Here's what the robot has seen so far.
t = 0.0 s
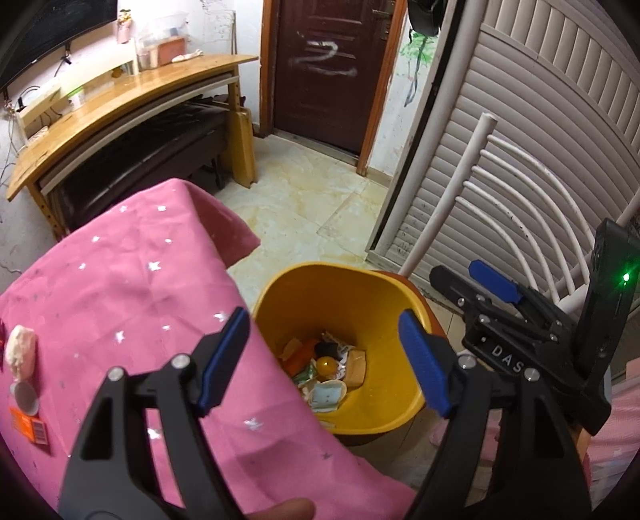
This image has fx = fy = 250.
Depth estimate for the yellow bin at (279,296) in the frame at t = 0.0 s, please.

13 inches

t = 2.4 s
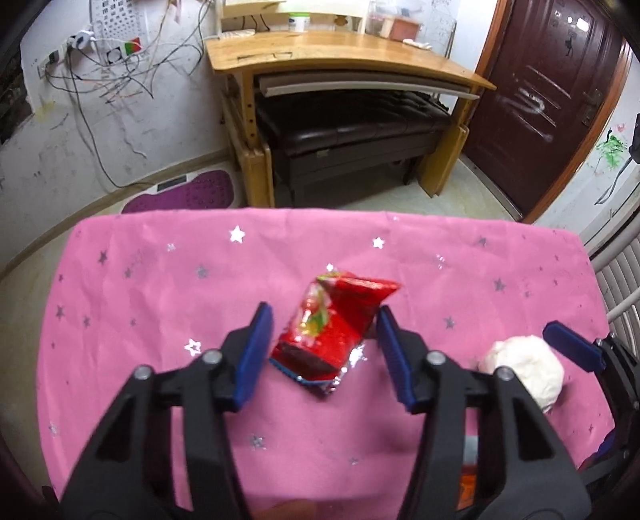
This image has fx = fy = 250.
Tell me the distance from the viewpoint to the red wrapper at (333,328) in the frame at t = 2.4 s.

4 inches

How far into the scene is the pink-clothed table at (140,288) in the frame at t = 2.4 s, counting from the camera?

5 inches

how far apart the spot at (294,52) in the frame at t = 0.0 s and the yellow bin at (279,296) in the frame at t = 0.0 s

67 inches

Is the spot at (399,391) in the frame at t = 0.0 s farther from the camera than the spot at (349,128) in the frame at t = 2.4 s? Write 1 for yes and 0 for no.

0

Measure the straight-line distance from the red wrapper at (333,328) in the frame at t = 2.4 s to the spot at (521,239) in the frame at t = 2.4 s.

8 inches

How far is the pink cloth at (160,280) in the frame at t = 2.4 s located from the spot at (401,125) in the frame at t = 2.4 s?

38 inches

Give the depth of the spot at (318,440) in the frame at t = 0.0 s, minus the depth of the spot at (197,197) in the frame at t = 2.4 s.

-36 inches

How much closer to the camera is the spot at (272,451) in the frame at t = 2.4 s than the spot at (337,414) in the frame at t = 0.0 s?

12 inches

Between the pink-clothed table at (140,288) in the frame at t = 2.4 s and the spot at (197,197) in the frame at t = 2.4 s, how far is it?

42 inches

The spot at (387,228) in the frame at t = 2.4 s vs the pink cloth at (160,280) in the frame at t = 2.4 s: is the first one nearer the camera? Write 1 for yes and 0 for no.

0

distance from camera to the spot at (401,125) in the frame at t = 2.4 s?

33 inches

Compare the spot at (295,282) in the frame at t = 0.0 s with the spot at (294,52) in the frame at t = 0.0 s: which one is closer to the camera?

The spot at (295,282) in the frame at t = 0.0 s

